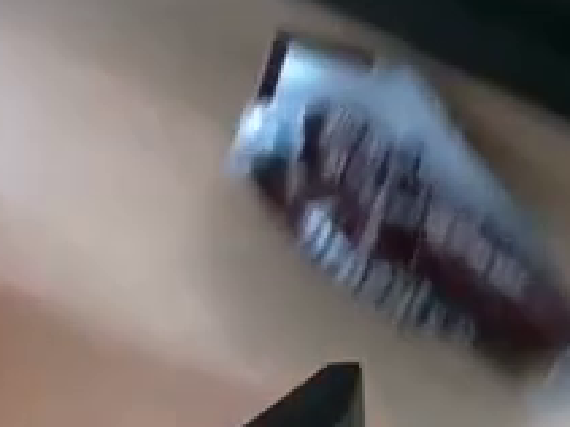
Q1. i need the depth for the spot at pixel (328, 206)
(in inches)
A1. About 5.4 inches from the camera.

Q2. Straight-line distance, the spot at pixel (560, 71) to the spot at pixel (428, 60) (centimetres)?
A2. About 2.2 centimetres apart.

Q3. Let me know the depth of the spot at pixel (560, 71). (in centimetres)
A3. 12.9 centimetres or so.

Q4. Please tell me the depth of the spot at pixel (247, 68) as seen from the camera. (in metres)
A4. Approximately 0.154 metres.

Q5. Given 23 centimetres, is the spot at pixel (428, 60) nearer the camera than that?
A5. Yes

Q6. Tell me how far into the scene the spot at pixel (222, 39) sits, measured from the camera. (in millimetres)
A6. Roughly 155 millimetres from the viewpoint.

